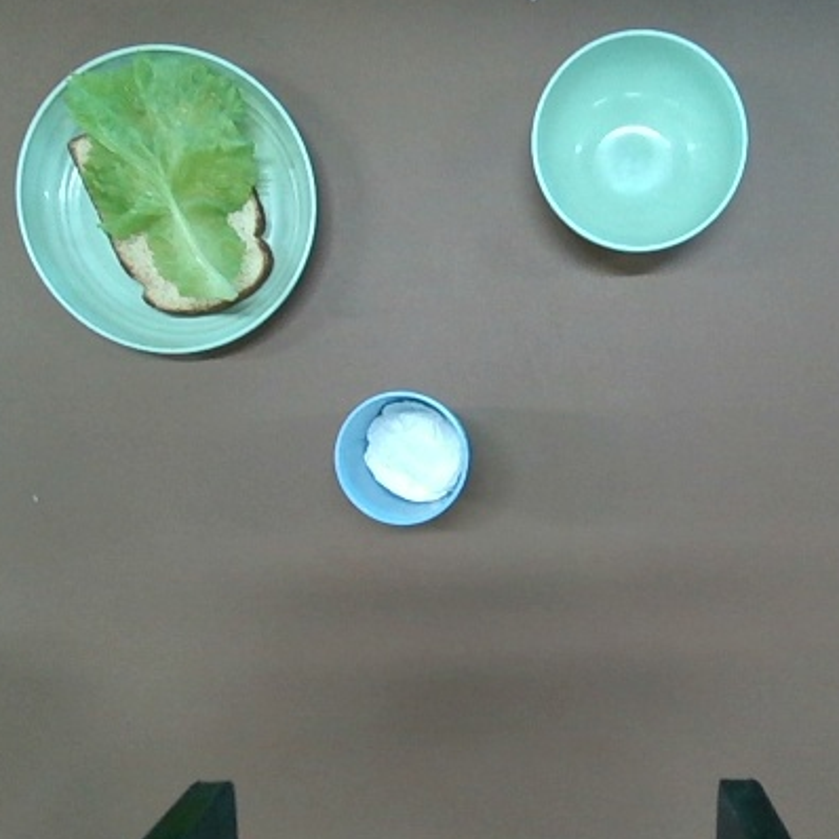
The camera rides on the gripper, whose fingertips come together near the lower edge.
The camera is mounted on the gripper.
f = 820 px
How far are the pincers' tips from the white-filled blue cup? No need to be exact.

368 mm

